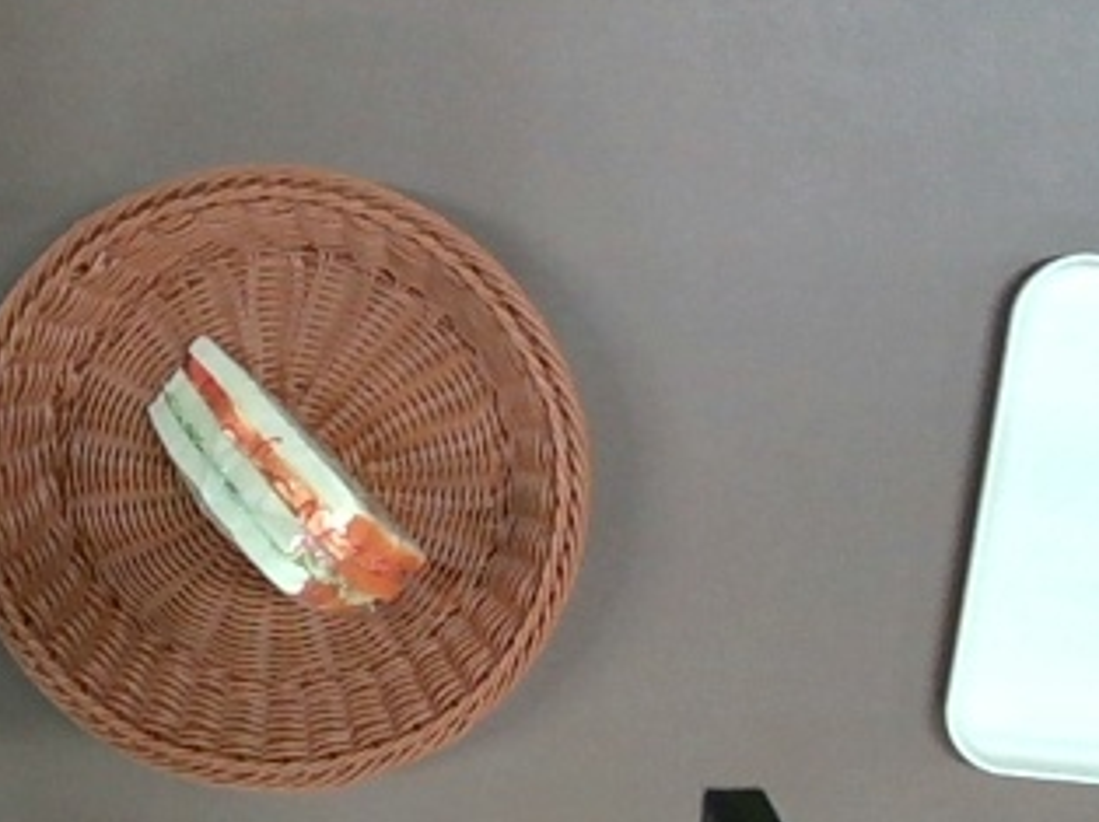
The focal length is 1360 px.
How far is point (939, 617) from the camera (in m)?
0.683
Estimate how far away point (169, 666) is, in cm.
66.9
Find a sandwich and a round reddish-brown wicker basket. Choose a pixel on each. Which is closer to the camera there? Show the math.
Sandwich: pixel (288, 477), depth: about 57.0 cm
Round reddish-brown wicker basket: pixel (71, 561), depth: about 66.4 cm
Depths: 57.0 < 66.4
Closer to the camera: sandwich
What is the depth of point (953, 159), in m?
0.647
